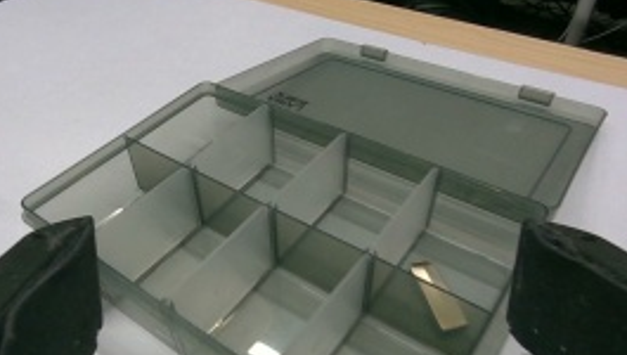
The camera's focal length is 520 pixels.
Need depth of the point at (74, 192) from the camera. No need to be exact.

I'd say 10 inches.

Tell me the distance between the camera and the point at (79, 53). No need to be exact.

It's about 17 inches away.

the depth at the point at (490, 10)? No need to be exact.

Somewhere near 68 inches.

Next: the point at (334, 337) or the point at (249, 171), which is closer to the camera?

It looks like the point at (334, 337) is nearer.

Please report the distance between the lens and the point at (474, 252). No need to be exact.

Somewhere near 10 inches.

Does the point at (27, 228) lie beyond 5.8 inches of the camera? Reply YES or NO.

YES

